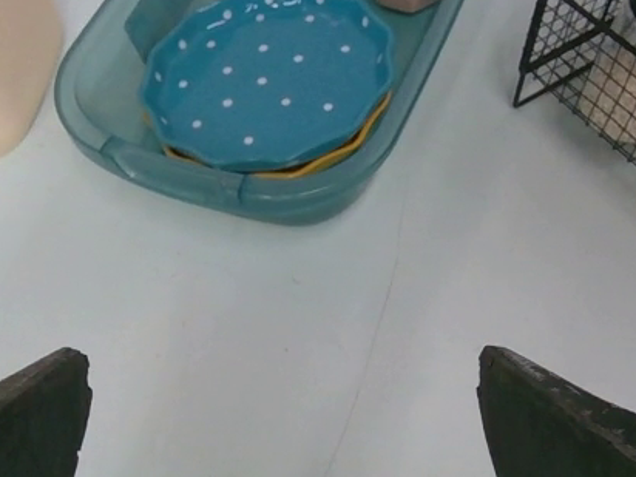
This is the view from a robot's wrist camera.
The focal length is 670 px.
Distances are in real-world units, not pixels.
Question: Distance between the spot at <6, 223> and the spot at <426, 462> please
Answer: ~35.9 cm

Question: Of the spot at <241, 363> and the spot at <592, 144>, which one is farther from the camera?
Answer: The spot at <592, 144>

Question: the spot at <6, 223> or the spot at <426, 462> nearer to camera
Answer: The spot at <426, 462>

